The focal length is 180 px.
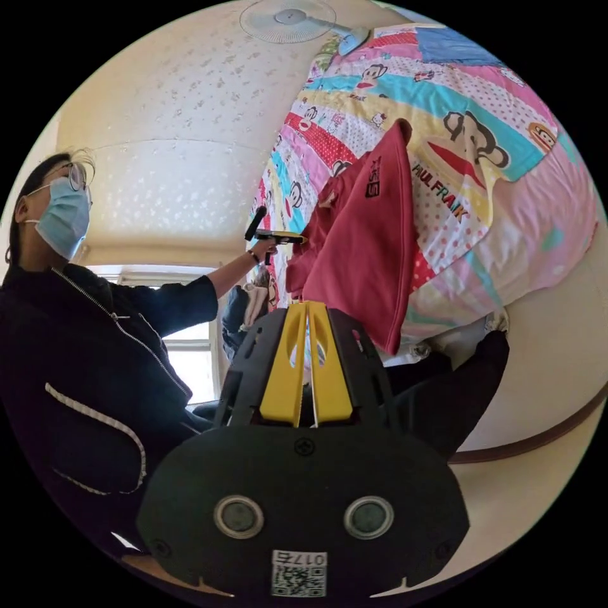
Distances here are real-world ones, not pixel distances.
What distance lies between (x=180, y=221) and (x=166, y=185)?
48.0 centimetres

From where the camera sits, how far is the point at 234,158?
1.12m

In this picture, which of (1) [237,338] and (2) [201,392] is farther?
(2) [201,392]

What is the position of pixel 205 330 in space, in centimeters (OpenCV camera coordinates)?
(-117.3, 23.9, 188.4)

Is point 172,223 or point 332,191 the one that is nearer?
point 332,191

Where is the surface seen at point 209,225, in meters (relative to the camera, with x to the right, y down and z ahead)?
(-1.092, -0.971, 1.723)

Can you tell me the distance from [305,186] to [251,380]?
792mm

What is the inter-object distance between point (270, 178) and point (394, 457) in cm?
152.8

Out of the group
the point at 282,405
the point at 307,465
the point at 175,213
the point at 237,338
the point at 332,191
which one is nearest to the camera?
the point at 307,465

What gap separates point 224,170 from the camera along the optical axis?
120.4 centimetres

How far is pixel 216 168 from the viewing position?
1.17 meters

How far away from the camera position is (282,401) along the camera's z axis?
63mm

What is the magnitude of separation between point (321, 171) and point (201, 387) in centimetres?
205.1

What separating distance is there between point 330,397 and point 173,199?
7.020 feet

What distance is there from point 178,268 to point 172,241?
0.37 m

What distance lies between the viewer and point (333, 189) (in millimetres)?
453

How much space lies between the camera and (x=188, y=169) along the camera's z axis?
3.512ft

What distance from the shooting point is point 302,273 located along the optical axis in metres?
0.58

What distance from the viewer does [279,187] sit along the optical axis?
0.93m

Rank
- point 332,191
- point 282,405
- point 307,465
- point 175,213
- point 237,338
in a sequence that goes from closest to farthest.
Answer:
point 307,465, point 282,405, point 332,191, point 237,338, point 175,213

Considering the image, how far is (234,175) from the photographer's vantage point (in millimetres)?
1281

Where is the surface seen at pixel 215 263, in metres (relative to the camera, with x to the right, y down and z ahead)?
(-1.129, -0.585, 2.005)

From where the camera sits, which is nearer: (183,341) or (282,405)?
(282,405)
